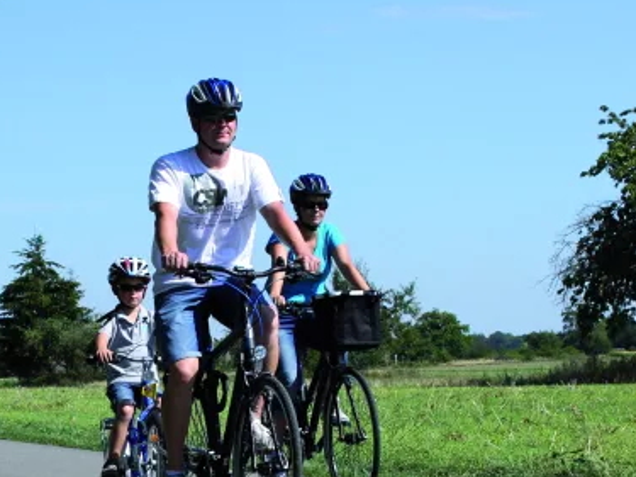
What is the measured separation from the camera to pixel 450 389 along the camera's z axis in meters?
32.4

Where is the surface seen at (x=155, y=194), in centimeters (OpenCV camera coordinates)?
(-83, -23, 684)

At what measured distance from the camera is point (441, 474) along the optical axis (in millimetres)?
11641

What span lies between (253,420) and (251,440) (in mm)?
107

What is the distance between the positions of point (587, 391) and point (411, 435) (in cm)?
1462

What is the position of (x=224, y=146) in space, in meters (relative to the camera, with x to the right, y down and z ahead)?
(-0.48, -0.47, 6.97)

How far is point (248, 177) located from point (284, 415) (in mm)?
1278

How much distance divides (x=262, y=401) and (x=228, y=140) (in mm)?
1354

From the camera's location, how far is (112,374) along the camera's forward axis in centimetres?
894

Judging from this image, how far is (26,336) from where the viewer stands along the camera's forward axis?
69.1m

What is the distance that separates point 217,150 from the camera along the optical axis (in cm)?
696

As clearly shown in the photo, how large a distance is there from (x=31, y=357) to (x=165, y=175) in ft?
212

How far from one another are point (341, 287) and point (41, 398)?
3078cm

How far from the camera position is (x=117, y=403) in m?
8.77

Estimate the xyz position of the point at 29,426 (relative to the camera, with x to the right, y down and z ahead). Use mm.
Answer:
(-4434, 2894, 20295)

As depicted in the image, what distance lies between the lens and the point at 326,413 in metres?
8.91

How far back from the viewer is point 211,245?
702cm

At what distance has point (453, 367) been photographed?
6215cm
